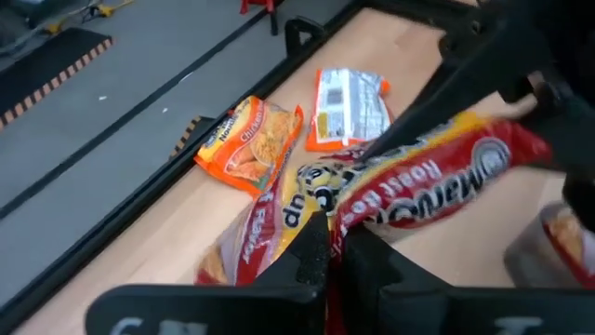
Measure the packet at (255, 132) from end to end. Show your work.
Physical span: about 12.0 cm
Edges: (226, 182), (272, 104)
Span in pixels = sqrt((272 - 226)^2 + (182 - 104)^2) = 91 px
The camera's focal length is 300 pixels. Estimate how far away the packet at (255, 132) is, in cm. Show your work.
Distance = focal length * physical span / span in pixels = 300 * 12.0 / 91 = 39.6 cm
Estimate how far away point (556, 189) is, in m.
0.356
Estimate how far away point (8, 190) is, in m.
1.442
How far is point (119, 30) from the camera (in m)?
2.174
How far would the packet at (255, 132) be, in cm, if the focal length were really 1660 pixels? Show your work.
Distance = focal length * physical span / span in pixels = 1660 * 12.0 / 91 = 218.9 cm
